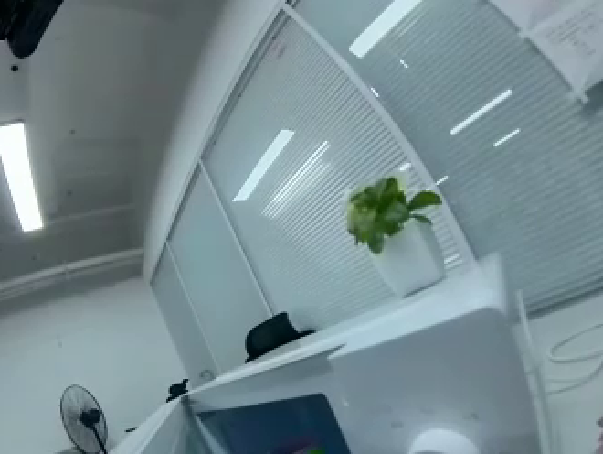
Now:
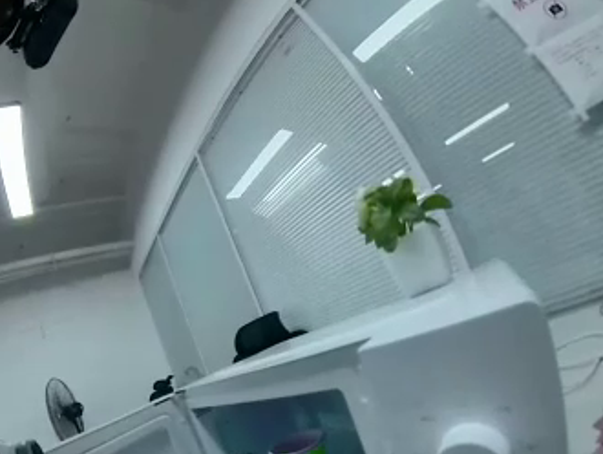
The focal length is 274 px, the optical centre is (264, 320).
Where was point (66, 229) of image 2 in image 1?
[77, 240]
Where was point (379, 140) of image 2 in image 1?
[377, 135]
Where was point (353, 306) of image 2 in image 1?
[361, 304]
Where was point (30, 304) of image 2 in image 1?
[45, 315]
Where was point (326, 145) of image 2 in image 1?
[327, 142]
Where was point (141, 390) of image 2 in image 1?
[158, 394]
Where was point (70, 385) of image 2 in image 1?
[91, 391]
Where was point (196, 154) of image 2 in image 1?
[199, 160]
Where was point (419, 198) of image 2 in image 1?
[408, 196]
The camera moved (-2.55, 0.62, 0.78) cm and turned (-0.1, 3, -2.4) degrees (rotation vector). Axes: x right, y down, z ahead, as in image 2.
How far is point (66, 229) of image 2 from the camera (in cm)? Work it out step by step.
In image 1: (77, 240)
Lens distortion: too large to triangulate
Depth ≈ 302.6 cm
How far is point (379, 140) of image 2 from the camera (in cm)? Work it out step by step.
In image 1: (377, 135)
Lens distortion: too large to triangulate
Depth ≈ 86.3 cm
